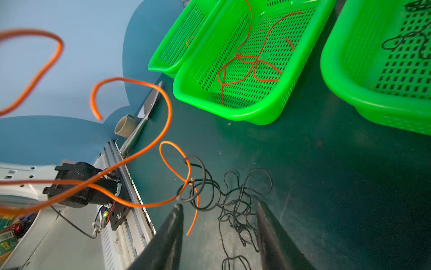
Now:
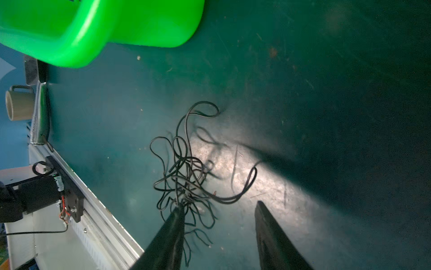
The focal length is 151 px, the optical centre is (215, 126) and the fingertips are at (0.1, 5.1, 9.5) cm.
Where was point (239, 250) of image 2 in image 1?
out of view
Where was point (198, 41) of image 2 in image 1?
[274, 126]
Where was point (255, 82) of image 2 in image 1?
[305, 156]
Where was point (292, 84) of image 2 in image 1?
[328, 162]
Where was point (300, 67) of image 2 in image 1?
[336, 154]
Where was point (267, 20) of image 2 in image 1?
[317, 128]
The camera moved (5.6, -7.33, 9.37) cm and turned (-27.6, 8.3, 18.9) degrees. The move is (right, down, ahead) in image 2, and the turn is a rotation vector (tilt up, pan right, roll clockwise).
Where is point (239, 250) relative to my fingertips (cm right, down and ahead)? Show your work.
Same point in image 1: out of view, so can't triangulate
Estimated depth ≈ 15.2 cm
Right of the camera ≈ 2.4 cm
Down from the camera ≈ 11.6 cm
Offset = (right, down, depth) − fingertips = (2.4, 11.6, 15.2) − (0.1, 5.1, 9.5) = (2.3, 6.5, 5.7) cm
Would closing now pinch that exact spot? no
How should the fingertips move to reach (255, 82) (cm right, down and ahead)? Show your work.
Same point in image 1: (305, 156)
Lens distortion: small, but non-square pixels can throw off triangulation
Estimated depth ≈ 12.8 cm
Right of the camera ≈ 3.4 cm
Down from the camera ≈ -3.5 cm
Offset = (right, down, depth) − fingertips = (3.4, -3.5, 12.8) − (0.1, 5.1, 9.5) = (3.3, -8.6, 3.3) cm
Would closing now pinch that exact spot? no
